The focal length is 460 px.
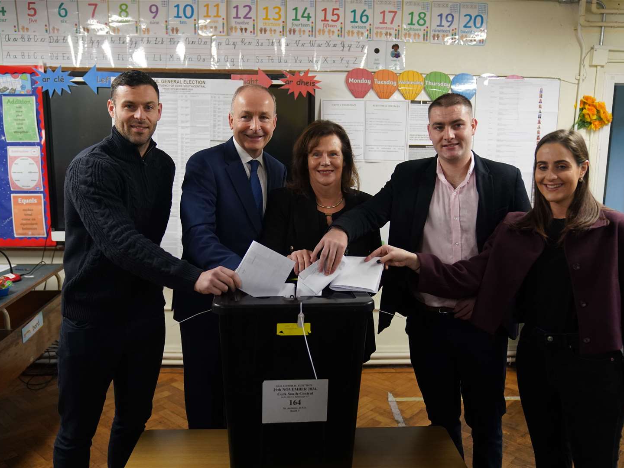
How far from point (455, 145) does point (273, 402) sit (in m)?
0.99

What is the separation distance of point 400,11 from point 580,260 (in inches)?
87.6

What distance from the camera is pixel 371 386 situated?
114 inches

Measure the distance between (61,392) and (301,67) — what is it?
221 centimetres

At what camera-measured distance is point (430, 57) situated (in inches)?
115

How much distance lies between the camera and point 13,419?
2.52m

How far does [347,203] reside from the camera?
1657 millimetres

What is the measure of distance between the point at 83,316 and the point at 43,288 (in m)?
1.96

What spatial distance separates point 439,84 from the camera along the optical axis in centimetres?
293

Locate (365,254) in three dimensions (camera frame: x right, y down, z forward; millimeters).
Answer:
(184, 69, 1588)

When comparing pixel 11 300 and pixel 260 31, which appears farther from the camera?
pixel 260 31

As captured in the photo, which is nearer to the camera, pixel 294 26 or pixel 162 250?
pixel 162 250

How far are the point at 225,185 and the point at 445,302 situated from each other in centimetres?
87

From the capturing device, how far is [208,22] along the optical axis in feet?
9.41

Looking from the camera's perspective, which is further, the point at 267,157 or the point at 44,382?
the point at 44,382

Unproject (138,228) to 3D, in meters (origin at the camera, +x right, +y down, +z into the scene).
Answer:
(-0.57, -0.02, 1.53)

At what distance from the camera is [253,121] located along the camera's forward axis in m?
1.64

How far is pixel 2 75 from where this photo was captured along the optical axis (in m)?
2.89

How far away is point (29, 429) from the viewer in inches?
95.5

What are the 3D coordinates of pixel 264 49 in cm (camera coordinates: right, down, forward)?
(-30, -115, 289)

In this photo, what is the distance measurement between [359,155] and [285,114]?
21.4 inches

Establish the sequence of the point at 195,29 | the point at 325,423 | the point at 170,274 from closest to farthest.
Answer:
the point at 325,423 < the point at 170,274 < the point at 195,29

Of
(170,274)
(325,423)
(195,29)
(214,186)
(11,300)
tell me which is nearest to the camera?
(325,423)
